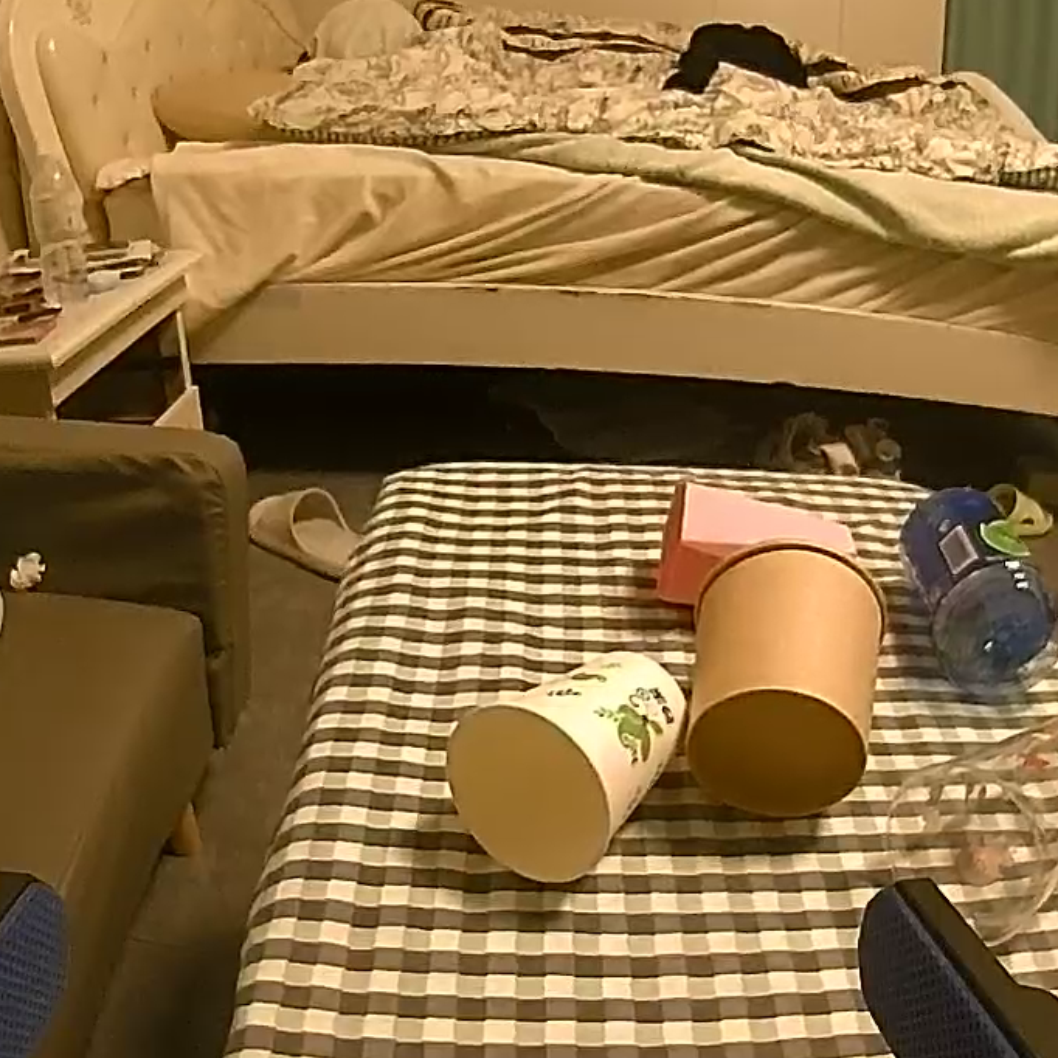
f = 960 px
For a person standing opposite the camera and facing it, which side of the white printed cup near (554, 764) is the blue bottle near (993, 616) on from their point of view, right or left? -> left
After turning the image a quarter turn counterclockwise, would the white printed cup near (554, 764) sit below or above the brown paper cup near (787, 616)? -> below
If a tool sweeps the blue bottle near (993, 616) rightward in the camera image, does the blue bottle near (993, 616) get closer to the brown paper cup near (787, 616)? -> no
